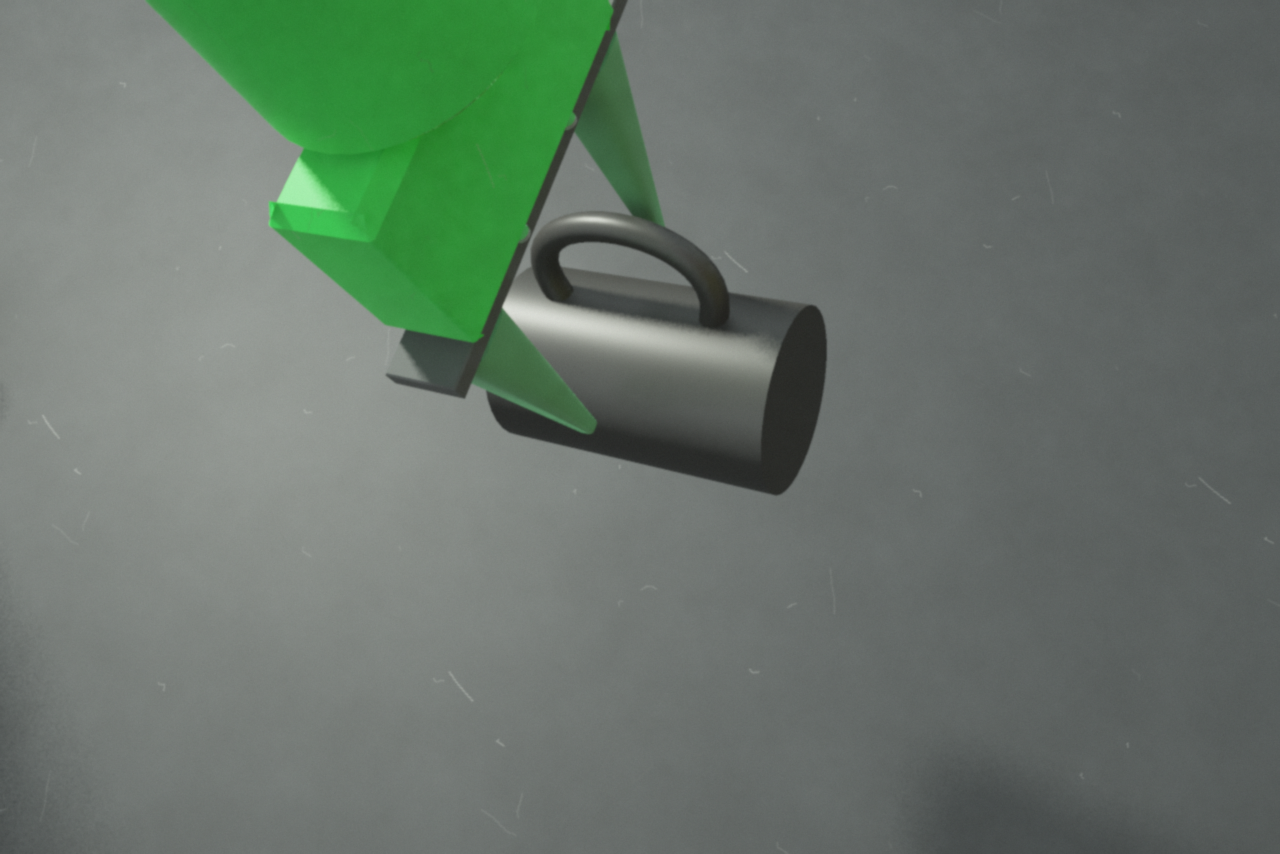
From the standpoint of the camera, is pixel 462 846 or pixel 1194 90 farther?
pixel 1194 90

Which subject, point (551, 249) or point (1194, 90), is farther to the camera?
point (1194, 90)

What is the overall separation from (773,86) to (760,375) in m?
0.48

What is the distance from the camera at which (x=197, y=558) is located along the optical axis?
62.6 centimetres

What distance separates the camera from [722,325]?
1.120 feet

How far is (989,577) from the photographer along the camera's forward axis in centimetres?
59.9

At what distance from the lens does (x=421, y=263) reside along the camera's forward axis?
223mm

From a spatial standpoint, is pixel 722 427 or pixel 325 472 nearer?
pixel 722 427

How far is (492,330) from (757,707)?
0.38m

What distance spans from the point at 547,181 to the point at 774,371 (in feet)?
0.33

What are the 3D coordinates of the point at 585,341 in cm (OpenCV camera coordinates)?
(-1.9, -2.9, 35.5)

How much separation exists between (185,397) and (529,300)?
392 millimetres

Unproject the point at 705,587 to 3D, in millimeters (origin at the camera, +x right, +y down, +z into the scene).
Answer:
(38, 93, 605)

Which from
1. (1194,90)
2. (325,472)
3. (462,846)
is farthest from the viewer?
(1194,90)

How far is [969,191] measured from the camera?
0.70m

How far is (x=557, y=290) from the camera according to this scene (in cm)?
36.3

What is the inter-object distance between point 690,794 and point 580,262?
341 millimetres

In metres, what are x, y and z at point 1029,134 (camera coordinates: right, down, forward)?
(0.268, -0.201, 0.719)

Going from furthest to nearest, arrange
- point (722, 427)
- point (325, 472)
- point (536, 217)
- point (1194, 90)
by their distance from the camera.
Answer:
point (1194, 90) → point (325, 472) → point (722, 427) → point (536, 217)

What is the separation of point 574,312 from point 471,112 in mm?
137

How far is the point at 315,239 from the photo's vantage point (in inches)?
8.55

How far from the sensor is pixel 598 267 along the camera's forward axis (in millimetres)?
693

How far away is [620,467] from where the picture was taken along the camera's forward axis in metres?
0.64
